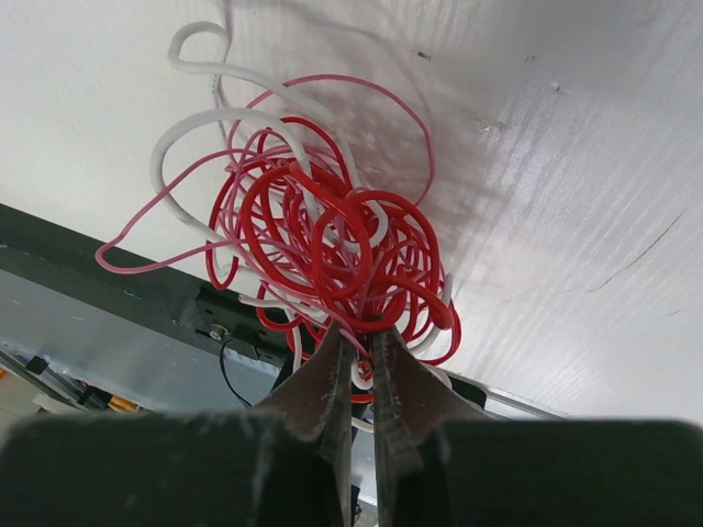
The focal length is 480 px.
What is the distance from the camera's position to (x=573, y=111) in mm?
123

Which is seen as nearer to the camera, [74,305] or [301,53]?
[301,53]

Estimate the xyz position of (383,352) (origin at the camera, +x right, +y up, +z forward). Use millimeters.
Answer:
(7, -20, 107)

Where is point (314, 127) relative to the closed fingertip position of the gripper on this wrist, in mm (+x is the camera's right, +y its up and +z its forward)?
(-16, 63, 4)

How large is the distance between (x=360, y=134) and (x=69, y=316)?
0.460m

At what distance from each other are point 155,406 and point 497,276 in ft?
2.326

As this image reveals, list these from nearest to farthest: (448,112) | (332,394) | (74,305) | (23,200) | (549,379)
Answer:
(332,394), (448,112), (549,379), (23,200), (74,305)

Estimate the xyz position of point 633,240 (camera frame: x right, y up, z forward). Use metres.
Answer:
(0.091, 0.007, 0.148)

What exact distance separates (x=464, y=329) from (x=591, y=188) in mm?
107

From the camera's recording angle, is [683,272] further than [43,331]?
No

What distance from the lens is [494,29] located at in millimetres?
114

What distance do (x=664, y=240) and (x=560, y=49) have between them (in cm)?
7.2

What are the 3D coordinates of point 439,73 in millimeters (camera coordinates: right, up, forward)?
(24, 52, 129)

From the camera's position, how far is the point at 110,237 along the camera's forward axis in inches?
11.63

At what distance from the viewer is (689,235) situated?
13.9 cm

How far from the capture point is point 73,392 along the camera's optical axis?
87.7 cm

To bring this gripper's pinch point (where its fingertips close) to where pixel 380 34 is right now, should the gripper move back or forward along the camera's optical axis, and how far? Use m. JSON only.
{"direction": "back", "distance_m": 0.022}

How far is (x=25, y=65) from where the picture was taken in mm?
193

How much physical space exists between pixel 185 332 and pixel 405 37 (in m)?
0.325

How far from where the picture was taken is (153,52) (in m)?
0.162

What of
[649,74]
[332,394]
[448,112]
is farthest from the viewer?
[448,112]

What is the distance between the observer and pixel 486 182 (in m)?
0.153

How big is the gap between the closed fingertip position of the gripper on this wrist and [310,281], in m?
0.025

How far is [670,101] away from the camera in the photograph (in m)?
0.112

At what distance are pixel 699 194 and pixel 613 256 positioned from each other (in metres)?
0.035

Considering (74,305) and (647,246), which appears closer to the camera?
(647,246)

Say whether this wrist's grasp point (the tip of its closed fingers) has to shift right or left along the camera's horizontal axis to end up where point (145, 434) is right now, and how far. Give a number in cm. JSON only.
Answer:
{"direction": "left", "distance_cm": 1.8}
